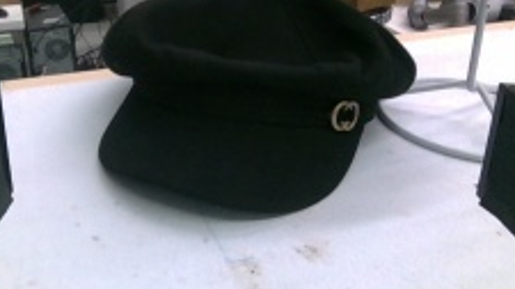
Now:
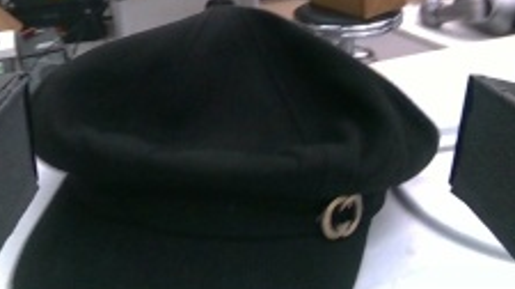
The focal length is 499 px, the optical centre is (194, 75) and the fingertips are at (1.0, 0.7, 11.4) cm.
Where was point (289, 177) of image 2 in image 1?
[311, 80]
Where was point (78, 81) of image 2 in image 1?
[155, 13]
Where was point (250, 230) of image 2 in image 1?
[281, 118]
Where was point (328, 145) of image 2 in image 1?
[338, 63]
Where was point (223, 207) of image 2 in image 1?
[263, 100]
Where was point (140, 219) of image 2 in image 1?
[201, 107]
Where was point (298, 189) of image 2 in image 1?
[318, 88]
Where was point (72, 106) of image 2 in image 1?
[152, 30]
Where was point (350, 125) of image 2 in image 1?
[353, 55]
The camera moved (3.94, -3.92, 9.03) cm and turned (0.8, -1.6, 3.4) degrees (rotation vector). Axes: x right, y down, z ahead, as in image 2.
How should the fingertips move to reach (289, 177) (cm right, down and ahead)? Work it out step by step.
Match in image 1: (311, 80)
Lens distortion: small
Corrected for the turn = (311, 80) rotated by (-0.8, 1.6, -3.4) degrees = (326, 80)
Parallax in y = 80 - 177 = -97 px
Pixels from centre = 80 - 75 = 5 px
Depth = (focal length * move down - pixels from centre * move ahead) / parallax = (499 * (-3.92) - 5 * 9.03) / (-97) = (-1956.08 - 45.15) / (-97) = -2001.23 / (-97) = 20.6 cm
Right of the camera = (x - centre x) * depth / focal length = (289 - 194) * 20.6 / 499 = 3.9 cm
Down from the camera = (y - centre y) * depth / focal length = (177 - 75) * 20.6 / 499 = 4.2 cm
From the fingertips = (right, down, depth) - fingertips = (3.9, 4.2, 20.6) - (1.0, 0.7, 11.4) = (2.9, 3.5, 9.2) cm
Would the fingertips close on that exact spot? no
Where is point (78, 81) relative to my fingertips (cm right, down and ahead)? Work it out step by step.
Match in image 1: (155, 13)
Lens distortion: small
Corrected for the turn = (155, 13) rotated by (-0.8, 1.6, -3.4) degrees = (166, 22)
Parallax in x = 166 - 78 = 88 px
Pixels from centre = 166 - 194 = -28 px
Depth = (focal length * move right - pixels from centre * move ahead) / parallax = (499 * 3.94 - (-28) * 9.03) / 88 = (1966.06 - (-252.84)) / 88 = 2218.9 / 88 = 25.2 cm
Right of the camera = (x - centre x) * depth / focal length = (78 - 194) * 25.2 / 499 = -5.9 cm
Down from the camera = (y - centre y) * depth / focal length = (81 - 75) * 25.2 / 499 = 0.3 cm
From the fingertips = (right, down, depth) - fingertips = (-5.9, 0.3, 25.2) - (1.0, 0.7, 11.4) = (-6.9, -0.4, 13.8) cm
Would the fingertips close on that exact spot? no
